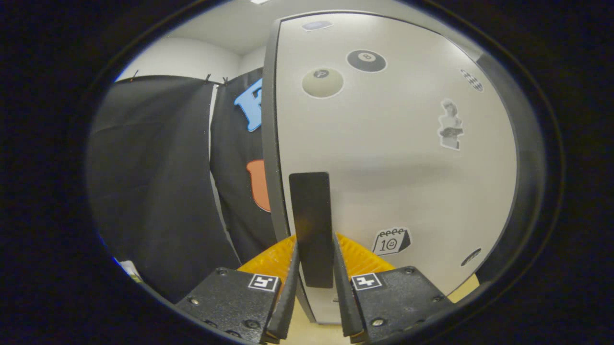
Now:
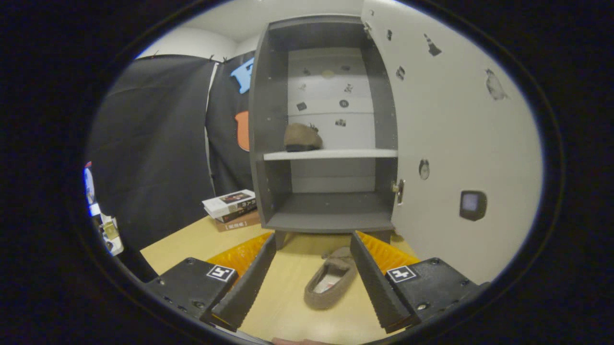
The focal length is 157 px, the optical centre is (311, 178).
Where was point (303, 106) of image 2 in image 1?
hidden
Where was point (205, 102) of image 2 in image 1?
[207, 143]
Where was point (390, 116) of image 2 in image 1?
hidden
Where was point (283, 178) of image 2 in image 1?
hidden
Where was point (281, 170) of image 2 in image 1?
hidden
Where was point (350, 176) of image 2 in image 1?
hidden
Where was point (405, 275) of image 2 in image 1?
on the gripper
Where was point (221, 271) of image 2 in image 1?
on the gripper
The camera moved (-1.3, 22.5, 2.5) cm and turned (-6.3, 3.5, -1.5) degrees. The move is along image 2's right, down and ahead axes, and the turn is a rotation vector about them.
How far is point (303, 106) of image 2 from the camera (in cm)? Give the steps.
In image 1: hidden, so can't triangulate
Estimated depth ≈ 58.1 cm
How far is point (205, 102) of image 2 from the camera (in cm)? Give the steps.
In image 1: (207, 143)
Lens distortion: too large to triangulate
Estimated depth ≈ 78.1 cm
